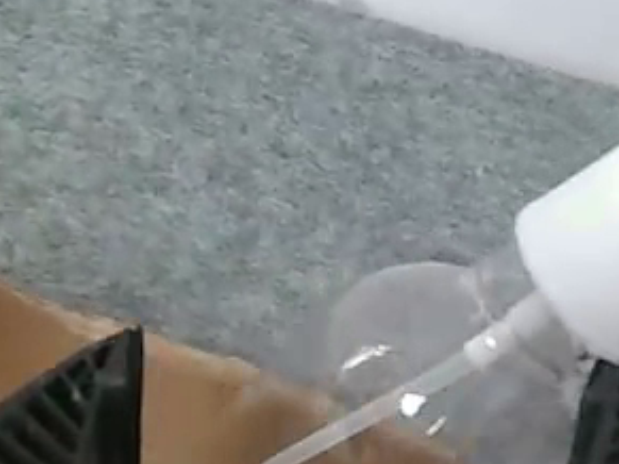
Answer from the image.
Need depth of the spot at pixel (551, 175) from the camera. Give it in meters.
That's 0.276 m.
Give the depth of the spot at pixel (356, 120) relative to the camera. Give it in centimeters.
The camera is 27.5 cm from the spot at pixel (356, 120).
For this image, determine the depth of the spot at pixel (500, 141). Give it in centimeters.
About 28.0 cm from the camera.
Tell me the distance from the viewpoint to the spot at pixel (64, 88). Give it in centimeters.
The depth is 26.0 cm.
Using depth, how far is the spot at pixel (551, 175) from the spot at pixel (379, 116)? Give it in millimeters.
Somewhere around 51 mm.
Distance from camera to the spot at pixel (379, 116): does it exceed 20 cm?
yes
